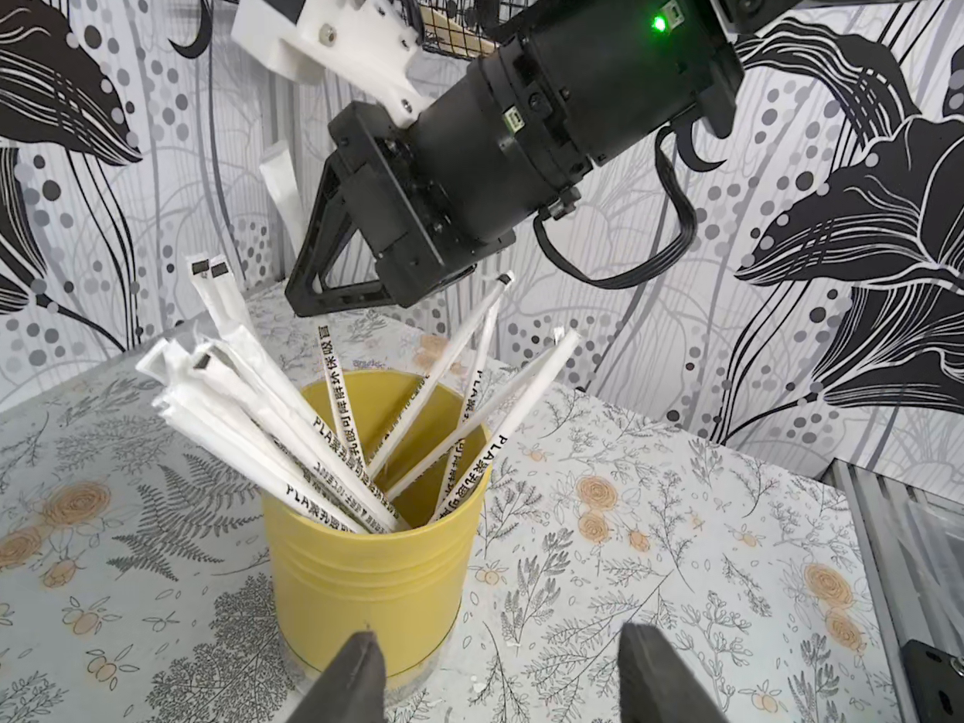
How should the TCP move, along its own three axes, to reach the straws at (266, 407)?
left 9.7 centimetres / down 3.2 centimetres / forward 12.6 centimetres
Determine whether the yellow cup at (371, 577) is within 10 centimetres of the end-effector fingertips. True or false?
false
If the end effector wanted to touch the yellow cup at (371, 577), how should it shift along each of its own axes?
left 5.5 centimetres / down 9.9 centimetres / forward 10.2 centimetres
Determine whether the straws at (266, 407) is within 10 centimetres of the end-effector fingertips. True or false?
false
